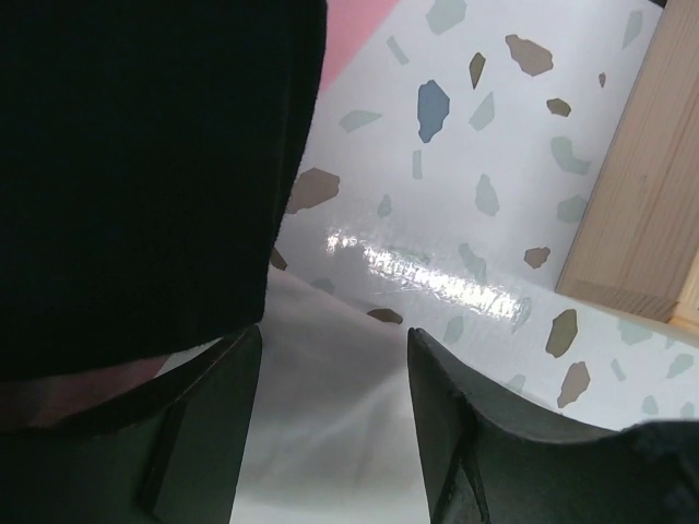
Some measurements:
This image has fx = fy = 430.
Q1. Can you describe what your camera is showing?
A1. Two dark gripper fingers are over a white cloth on a white surface with a terrazzo pattern, with a dark cloth and some pink at the left and a light wooden object at the right.

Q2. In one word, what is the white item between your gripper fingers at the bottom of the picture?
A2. Cloth

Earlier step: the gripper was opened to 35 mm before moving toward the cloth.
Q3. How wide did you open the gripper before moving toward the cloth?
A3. I opened the gripper to 35 mm.

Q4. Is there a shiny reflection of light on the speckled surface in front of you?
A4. Yes, there is.

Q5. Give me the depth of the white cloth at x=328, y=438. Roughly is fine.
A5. 6in

